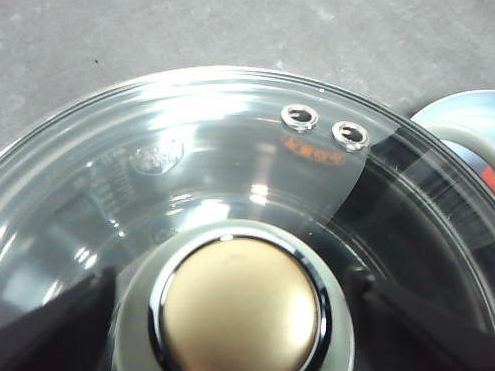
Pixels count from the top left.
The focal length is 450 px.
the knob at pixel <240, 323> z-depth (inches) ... 4.6
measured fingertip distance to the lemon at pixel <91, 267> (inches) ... Not in frame.
